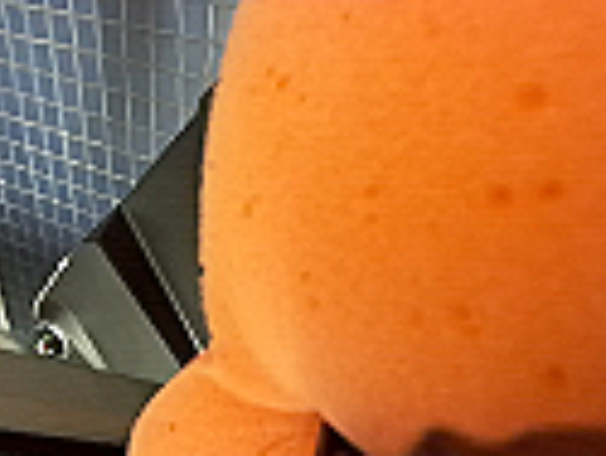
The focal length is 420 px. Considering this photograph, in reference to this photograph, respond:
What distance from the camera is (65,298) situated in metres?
0.503

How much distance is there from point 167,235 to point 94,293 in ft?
0.376

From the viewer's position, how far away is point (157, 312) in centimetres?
45.6

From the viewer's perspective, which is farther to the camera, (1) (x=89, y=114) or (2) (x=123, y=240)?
(1) (x=89, y=114)

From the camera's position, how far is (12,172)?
0.900 meters

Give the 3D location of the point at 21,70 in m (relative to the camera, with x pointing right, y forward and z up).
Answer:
(-0.512, 0.769, 0.287)

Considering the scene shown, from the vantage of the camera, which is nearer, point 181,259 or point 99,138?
point 181,259

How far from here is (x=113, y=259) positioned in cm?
45.0

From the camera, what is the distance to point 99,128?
0.747m

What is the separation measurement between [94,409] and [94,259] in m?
0.252

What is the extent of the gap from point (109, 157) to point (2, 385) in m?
0.620

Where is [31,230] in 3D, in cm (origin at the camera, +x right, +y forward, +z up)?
(-61.4, 95.5, -0.5)

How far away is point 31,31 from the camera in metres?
0.724

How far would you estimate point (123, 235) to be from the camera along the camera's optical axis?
0.464 m

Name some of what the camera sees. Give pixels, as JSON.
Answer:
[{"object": "orange-red sponge", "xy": [453, 220]}]

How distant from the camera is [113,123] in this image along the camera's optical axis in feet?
2.392

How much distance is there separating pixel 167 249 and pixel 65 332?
0.187 meters
